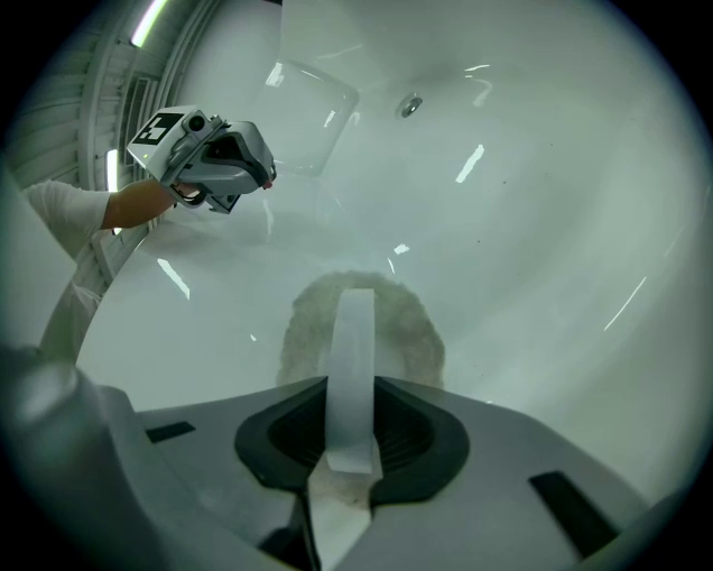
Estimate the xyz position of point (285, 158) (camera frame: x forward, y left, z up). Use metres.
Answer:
(0.710, 0.357, 0.641)

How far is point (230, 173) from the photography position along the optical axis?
0.121 m

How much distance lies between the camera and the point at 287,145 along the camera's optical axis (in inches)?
26.92

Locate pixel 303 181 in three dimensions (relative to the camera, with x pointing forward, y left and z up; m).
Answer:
(0.700, 0.245, 0.484)

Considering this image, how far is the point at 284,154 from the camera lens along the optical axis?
0.701 meters

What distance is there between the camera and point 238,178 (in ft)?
0.412

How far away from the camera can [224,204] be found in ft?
0.669

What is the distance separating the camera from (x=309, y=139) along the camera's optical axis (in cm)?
67.8

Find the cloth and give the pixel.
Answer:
[391, 325]

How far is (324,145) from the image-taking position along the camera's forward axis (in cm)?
68.6

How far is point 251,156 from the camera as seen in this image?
119 millimetres
